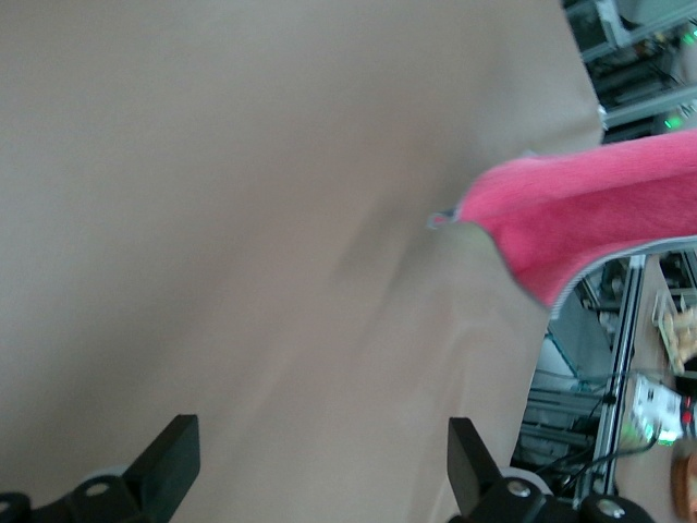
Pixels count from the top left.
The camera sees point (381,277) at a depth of 0.63 m.
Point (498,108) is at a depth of 0.91 m.
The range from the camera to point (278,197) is 0.53 m.
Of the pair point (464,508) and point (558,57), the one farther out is point (558,57).
